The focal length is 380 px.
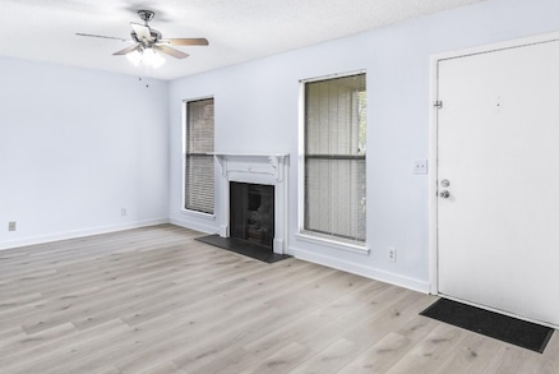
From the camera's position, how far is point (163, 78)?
644cm

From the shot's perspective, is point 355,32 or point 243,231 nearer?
point 355,32

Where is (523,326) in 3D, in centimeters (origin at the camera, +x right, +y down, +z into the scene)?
(183, 105, 292)

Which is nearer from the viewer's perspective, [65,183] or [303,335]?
[303,335]

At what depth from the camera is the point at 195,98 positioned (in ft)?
20.2

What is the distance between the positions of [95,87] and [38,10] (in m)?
2.52

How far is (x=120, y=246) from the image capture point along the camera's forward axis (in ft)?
16.8

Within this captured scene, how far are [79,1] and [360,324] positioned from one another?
3449 millimetres

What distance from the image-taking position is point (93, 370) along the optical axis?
224 centimetres

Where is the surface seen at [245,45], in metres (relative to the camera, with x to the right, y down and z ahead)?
(-0.40, -1.64, 4.45)

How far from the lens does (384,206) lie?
3.86 meters

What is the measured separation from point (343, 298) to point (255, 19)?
8.85 feet

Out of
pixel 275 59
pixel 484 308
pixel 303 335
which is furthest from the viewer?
pixel 275 59

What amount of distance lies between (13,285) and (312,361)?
308 centimetres

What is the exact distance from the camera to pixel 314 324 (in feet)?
9.52

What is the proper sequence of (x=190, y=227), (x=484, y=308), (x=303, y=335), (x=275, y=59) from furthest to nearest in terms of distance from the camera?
(x=190, y=227) > (x=275, y=59) > (x=484, y=308) > (x=303, y=335)

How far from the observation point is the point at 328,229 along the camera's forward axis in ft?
14.7

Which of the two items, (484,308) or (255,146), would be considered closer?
(484,308)

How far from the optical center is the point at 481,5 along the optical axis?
3226 mm

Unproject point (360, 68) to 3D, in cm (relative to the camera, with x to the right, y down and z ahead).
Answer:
(83, -122, 400)

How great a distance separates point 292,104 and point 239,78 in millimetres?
1112

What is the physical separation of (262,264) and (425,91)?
249 centimetres

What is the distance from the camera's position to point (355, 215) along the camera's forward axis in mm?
4221
